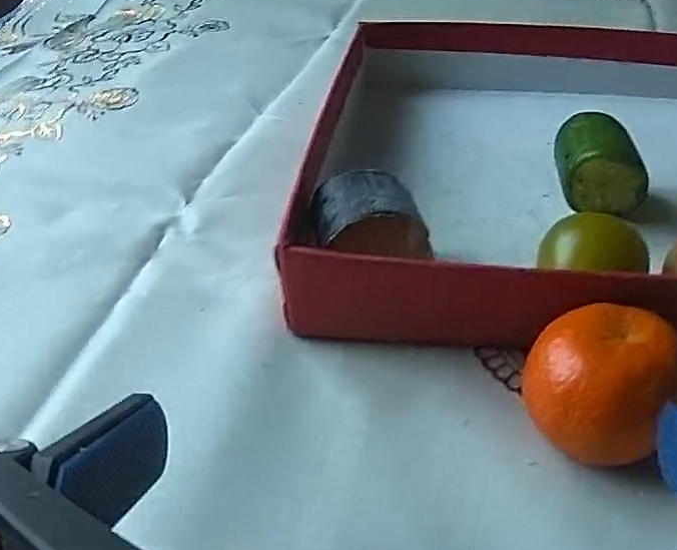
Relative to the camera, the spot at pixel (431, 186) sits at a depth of 29 centimeters.
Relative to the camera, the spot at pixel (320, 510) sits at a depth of 18 centimeters.
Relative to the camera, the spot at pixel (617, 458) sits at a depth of 18 centimeters.
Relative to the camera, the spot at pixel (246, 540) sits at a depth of 17 centimeters.
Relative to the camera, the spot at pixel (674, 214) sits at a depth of 27 centimeters.
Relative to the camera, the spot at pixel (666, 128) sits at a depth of 32 centimeters.
